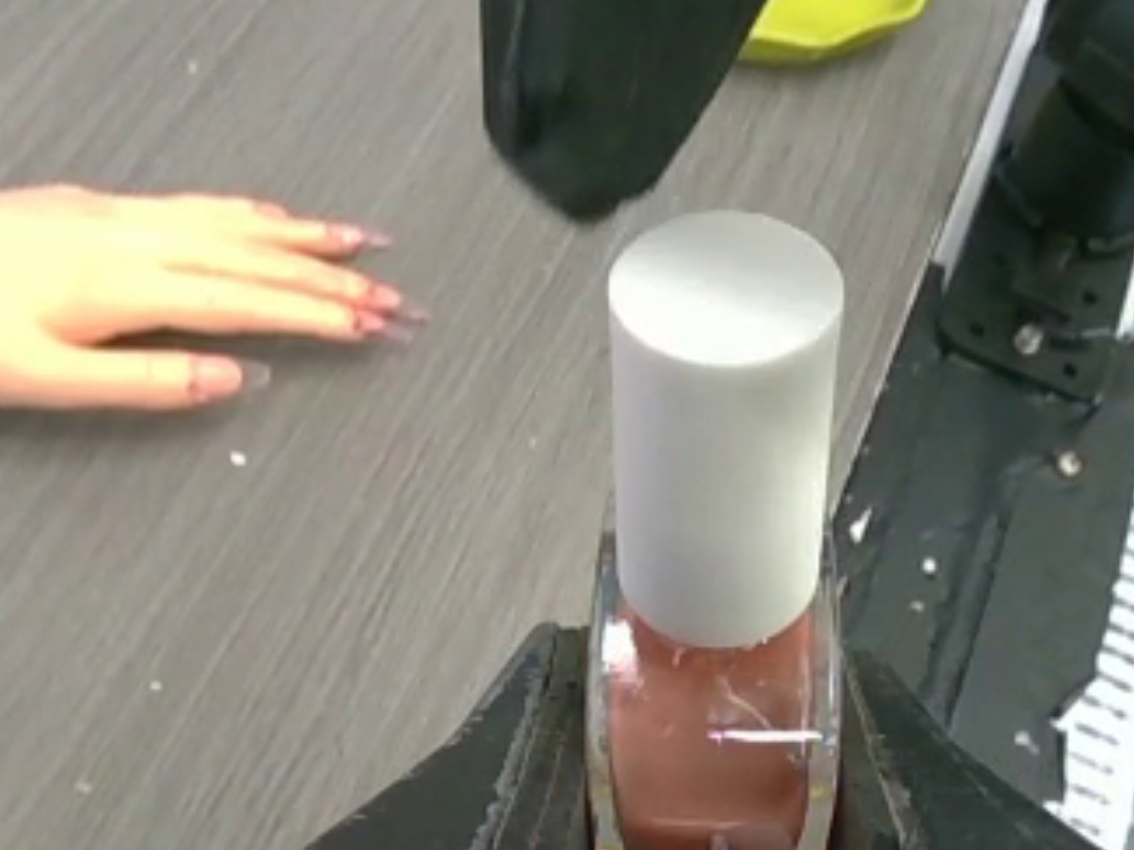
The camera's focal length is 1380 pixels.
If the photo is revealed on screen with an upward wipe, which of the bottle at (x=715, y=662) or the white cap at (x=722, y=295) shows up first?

the bottle

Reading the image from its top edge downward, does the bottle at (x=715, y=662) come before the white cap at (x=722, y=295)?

no

